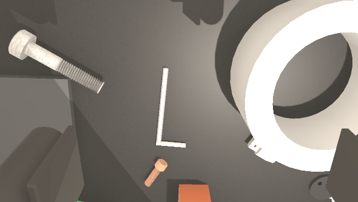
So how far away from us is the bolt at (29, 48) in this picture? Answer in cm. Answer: 19.5 cm.
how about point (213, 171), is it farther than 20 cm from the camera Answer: Yes.
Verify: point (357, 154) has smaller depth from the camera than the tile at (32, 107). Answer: Yes.
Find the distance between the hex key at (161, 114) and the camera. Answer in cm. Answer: 22.7 cm.
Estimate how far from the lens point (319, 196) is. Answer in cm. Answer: 26.1 cm.
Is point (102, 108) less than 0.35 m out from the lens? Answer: Yes.
